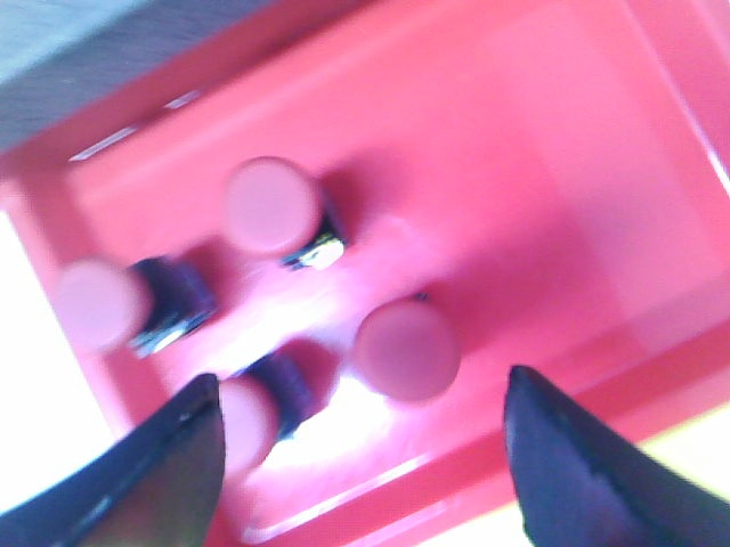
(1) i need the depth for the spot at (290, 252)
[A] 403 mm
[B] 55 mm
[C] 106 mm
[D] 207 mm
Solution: [D] 207 mm
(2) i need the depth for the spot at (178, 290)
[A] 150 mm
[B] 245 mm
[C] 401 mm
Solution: [B] 245 mm
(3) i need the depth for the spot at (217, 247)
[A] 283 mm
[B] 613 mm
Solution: [A] 283 mm
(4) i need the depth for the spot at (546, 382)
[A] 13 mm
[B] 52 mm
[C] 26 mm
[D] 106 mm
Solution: [D] 106 mm
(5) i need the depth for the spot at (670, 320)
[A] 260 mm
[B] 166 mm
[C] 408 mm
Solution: [A] 260 mm
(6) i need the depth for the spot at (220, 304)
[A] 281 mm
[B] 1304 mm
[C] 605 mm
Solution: [A] 281 mm
